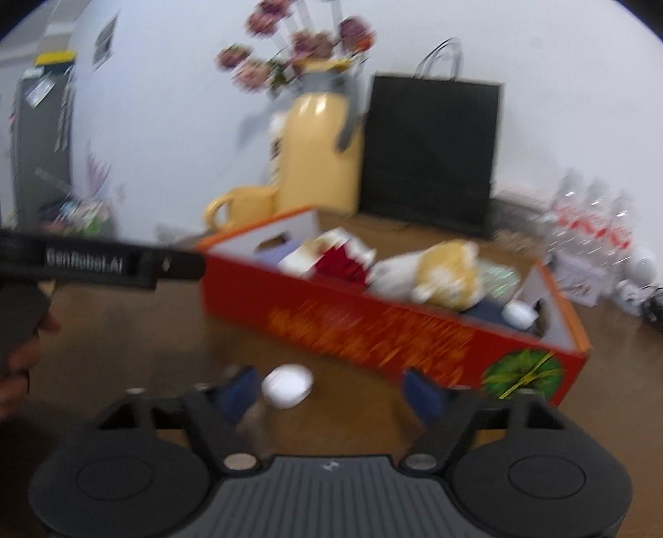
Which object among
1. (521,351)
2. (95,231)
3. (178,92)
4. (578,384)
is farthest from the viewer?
(95,231)

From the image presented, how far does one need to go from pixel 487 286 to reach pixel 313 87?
1.301ft

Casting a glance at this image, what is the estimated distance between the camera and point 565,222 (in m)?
0.45

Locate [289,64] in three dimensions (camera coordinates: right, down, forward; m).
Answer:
(-0.078, -0.430, 0.441)

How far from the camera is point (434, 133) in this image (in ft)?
1.53

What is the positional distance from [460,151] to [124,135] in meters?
1.52

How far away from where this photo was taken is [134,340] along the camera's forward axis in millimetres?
241

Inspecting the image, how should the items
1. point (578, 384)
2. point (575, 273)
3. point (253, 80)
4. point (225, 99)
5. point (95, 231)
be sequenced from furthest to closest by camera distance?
1. point (95, 231)
2. point (225, 99)
3. point (253, 80)
4. point (575, 273)
5. point (578, 384)

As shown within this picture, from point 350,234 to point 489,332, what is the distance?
0.968 feet

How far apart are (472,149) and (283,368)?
464mm

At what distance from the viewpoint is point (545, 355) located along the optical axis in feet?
0.53

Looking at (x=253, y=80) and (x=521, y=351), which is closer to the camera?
(x=521, y=351)

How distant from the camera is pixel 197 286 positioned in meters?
0.35

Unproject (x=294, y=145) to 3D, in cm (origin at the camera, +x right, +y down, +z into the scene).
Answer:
(-6.0, -24.2, 44.3)

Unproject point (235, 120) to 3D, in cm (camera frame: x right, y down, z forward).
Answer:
(-29.2, -54.0, 78.7)

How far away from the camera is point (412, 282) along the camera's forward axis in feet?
0.98

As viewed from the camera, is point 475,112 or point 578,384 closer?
point 578,384

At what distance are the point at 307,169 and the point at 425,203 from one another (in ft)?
0.72

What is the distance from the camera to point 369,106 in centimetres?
50.7

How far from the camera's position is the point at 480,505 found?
0.131ft

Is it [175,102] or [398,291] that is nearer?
[398,291]

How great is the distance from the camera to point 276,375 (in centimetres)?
21.4
